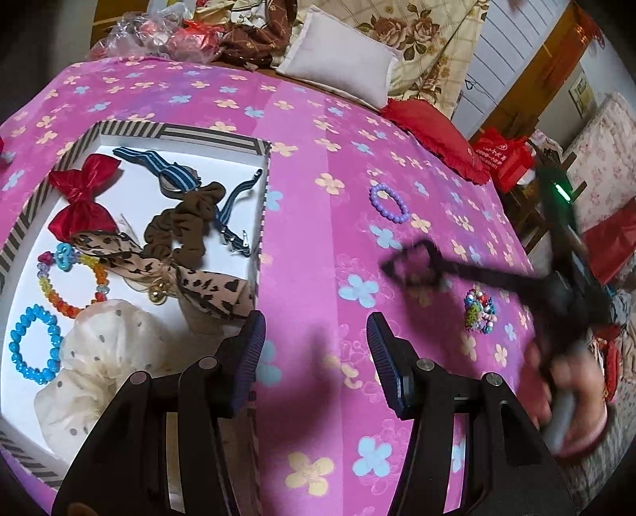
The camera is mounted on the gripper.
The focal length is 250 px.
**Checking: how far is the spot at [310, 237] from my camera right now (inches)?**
9.3in

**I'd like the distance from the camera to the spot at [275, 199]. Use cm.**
24.7cm

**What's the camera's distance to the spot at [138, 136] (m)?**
0.197m

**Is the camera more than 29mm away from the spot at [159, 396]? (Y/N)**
Y

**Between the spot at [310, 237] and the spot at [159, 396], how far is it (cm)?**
19.5cm

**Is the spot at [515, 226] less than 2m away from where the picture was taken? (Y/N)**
Y

